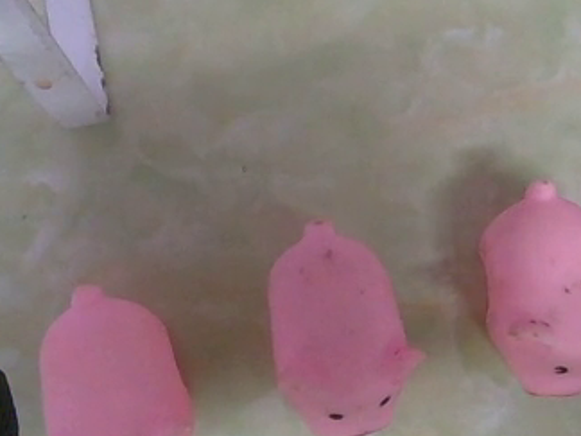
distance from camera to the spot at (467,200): 18.8 cm
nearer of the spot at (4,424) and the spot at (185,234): the spot at (4,424)
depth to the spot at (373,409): 15.9 cm
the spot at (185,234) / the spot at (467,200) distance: 7.5 cm
